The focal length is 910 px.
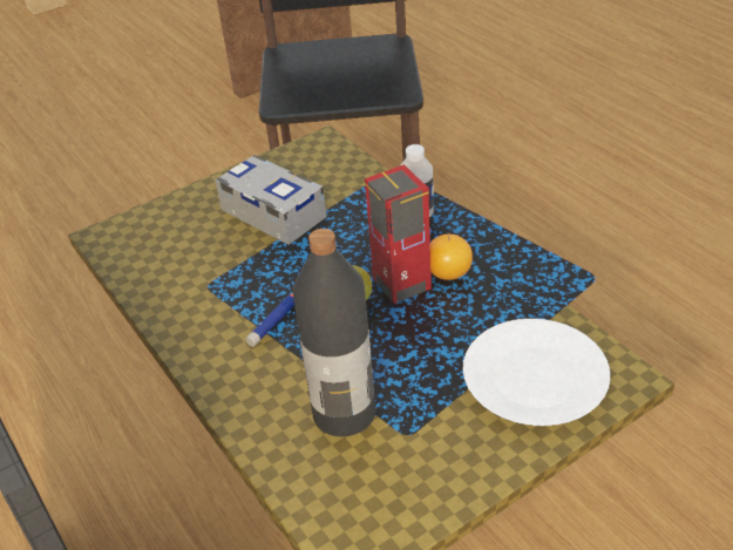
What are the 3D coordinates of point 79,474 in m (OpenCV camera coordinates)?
(-0.669, 0.464, 2.123)

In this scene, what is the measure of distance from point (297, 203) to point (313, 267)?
0.470 m

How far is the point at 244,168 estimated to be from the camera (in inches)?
63.48

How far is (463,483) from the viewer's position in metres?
1.161

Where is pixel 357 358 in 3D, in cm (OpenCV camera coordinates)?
(-1.2, 10.4, 114.4)

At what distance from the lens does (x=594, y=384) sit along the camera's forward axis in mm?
1252

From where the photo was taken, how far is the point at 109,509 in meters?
2.043

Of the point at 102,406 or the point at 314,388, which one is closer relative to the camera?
the point at 314,388

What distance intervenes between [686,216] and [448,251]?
1.524 meters

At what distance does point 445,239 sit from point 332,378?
36.7cm

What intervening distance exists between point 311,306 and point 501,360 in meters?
0.356

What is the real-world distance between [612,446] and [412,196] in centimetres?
105.0

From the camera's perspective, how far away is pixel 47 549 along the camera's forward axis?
704 millimetres

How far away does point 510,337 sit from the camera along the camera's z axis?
1333 millimetres

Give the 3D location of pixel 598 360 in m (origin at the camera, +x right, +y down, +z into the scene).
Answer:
(0.326, 0.120, 1.279)

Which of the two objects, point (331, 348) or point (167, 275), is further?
point (167, 275)

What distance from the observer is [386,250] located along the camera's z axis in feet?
4.473

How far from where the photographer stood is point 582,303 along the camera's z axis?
8.010ft

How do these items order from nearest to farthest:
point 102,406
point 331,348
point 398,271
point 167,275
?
point 331,348 → point 398,271 → point 167,275 → point 102,406

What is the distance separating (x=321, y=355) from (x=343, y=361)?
2.8 centimetres

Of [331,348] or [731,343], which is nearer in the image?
[331,348]

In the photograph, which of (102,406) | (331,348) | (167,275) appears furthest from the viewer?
(102,406)

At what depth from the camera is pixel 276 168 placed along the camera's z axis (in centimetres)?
160.6
